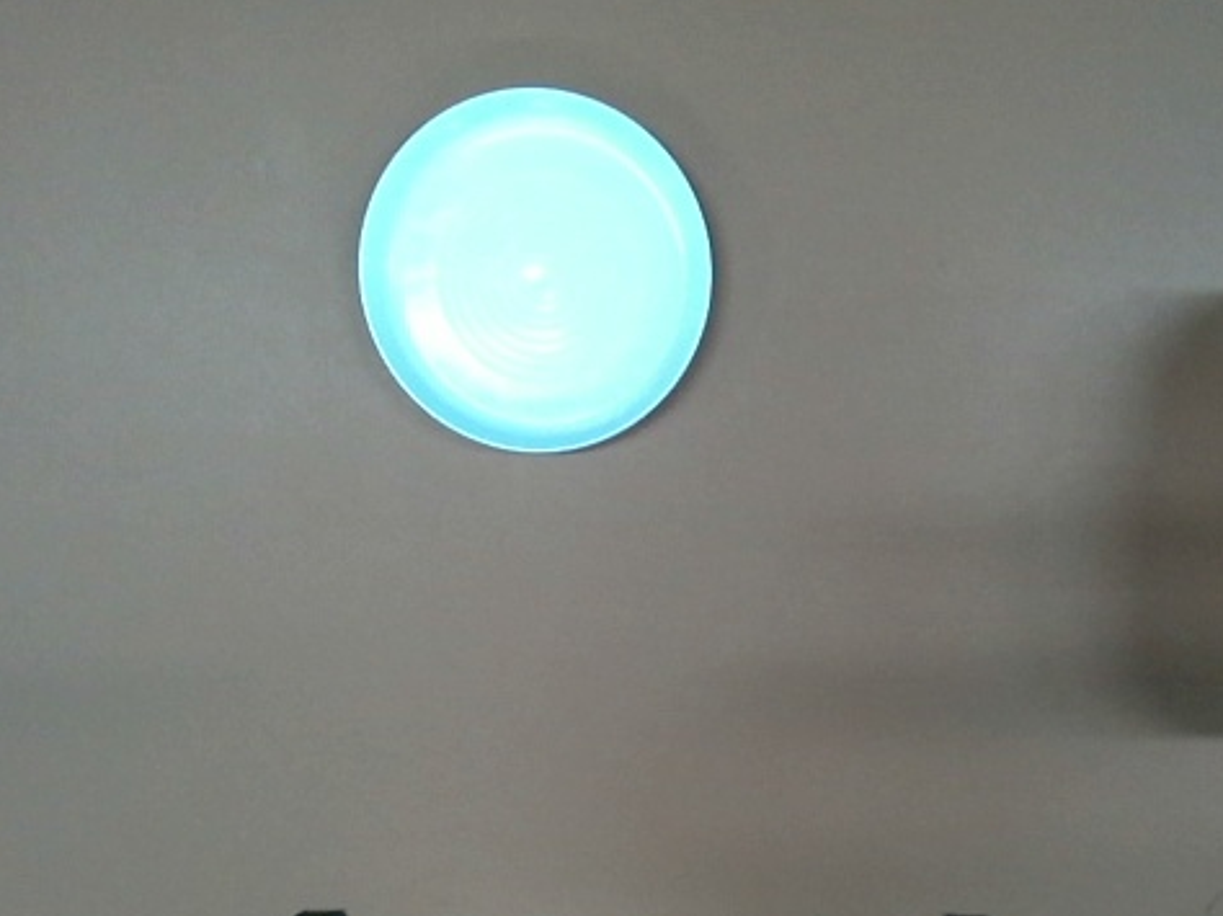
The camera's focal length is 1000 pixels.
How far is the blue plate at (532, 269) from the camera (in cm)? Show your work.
Physical size ≈ 18.6 cm
Edge pixels: (535, 89), (535, 452)
Apparent size = 452 − 89 = 363 px
Distance = focal length × physical size ÷ apparent size = 1000 × 18.6 ÷ 363 = 51.2 cm
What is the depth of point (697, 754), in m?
0.59
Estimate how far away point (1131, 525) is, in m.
0.57
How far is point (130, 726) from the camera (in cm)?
57.8
